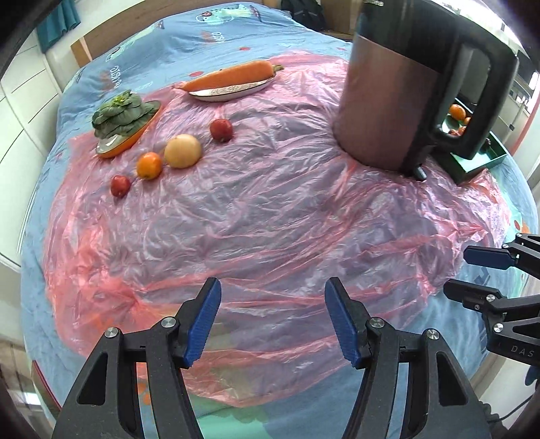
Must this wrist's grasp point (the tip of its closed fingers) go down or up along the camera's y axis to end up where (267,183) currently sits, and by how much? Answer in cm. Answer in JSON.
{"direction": "up", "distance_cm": 8.3}

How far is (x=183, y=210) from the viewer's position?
218 millimetres

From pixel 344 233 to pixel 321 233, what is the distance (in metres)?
0.023

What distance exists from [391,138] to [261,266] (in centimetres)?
20.5

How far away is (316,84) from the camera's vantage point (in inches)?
11.52

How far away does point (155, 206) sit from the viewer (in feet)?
0.744

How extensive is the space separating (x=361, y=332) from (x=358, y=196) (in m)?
0.171

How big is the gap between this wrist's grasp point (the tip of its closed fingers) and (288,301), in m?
0.049

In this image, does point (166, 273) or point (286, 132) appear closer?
point (166, 273)

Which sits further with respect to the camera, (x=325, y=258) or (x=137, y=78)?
(x=137, y=78)

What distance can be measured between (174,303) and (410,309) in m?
0.227

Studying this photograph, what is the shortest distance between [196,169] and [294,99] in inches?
7.65

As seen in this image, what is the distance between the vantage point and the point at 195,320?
0.250 ft

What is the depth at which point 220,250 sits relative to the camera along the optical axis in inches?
7.69

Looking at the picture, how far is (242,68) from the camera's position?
1.045 feet

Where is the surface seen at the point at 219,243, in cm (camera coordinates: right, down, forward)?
(-5.1, 1.6, 19.8)

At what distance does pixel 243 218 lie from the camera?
208mm

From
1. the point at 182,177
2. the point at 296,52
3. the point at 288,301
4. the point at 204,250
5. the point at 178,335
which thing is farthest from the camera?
the point at 296,52

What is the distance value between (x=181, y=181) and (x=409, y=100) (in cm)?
28.1

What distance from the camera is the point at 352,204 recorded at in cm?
20.7

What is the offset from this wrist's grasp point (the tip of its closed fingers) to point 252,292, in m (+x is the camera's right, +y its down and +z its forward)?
(-0.016, 0.022, 0.044)

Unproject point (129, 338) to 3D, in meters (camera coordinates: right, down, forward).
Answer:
(-0.060, 0.047, 0.063)

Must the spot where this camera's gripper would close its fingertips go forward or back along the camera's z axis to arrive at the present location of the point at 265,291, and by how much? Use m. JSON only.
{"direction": "forward", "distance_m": 0.043}

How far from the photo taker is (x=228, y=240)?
0.653 feet

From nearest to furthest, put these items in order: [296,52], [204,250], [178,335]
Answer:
[178,335] < [204,250] < [296,52]

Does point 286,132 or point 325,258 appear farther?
point 286,132

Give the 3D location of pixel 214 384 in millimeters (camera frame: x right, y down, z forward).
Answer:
(-49, 137, 138)
